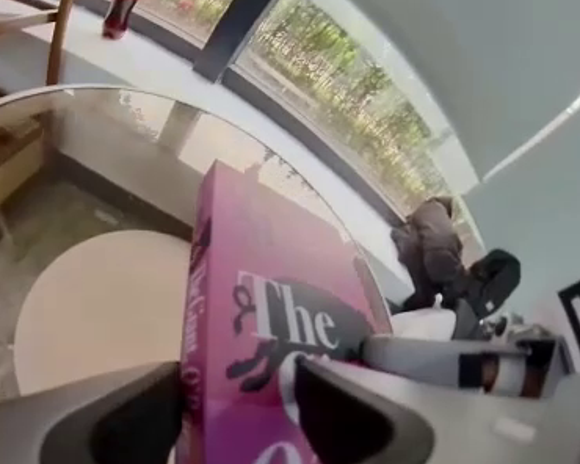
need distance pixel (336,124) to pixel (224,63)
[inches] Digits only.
16.1

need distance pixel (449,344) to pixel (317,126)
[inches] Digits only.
30.1

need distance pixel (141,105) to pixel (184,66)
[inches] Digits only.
15.4

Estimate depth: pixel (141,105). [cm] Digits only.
24.5

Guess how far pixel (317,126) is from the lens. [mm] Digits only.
762

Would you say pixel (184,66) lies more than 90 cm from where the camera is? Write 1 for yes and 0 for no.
0

